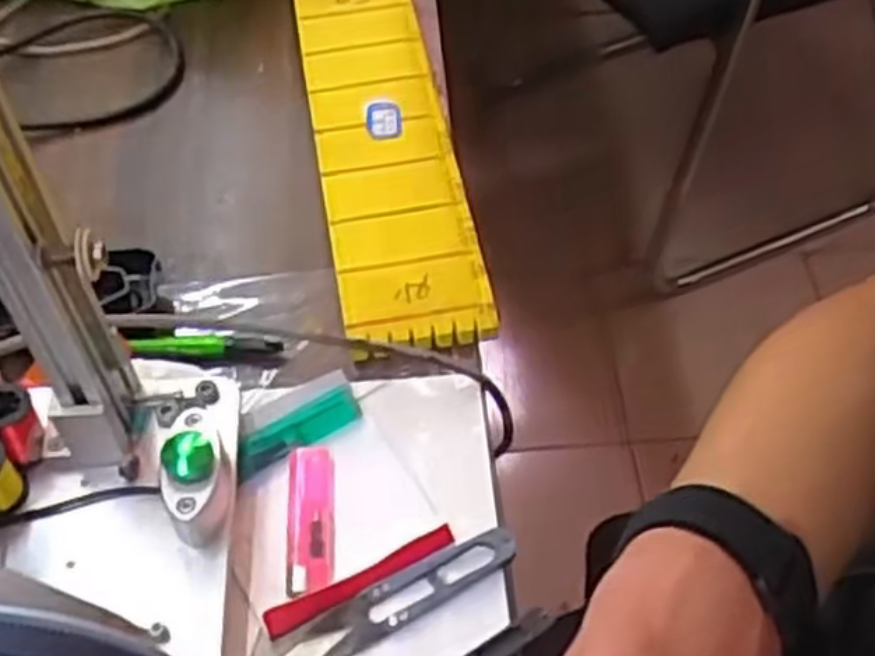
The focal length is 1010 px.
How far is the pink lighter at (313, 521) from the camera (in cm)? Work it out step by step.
Edges: (311, 446), (311, 592)
Physical size ≈ 6.9 cm
Apparent size = 592 - 446 = 146 px
Distance from the camera = focal length · physical size / apparent size = 1010 · 6.9 / 146 = 47.7 cm
